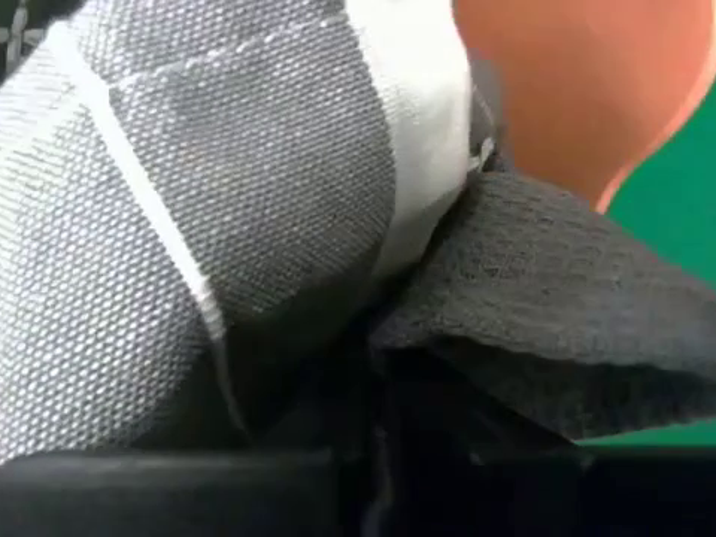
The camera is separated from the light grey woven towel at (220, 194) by 6.5 centimetres.
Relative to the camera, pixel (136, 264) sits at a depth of 6.2 centimetres.
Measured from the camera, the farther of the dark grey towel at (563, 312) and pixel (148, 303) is the dark grey towel at (563, 312).
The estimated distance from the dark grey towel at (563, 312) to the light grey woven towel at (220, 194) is 6.2 centimetres.
